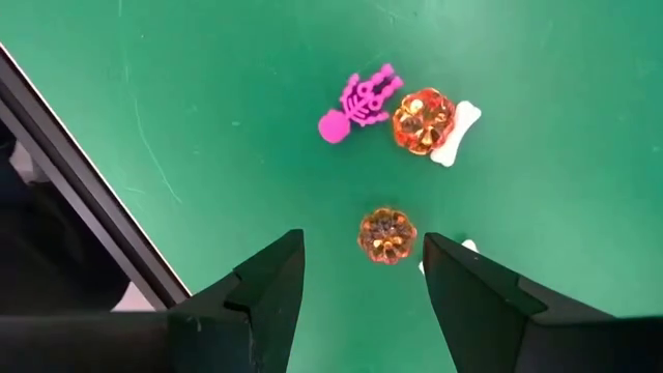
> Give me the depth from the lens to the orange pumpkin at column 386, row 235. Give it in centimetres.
12.1 centimetres
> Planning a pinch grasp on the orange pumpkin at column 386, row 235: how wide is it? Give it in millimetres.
20 millimetres
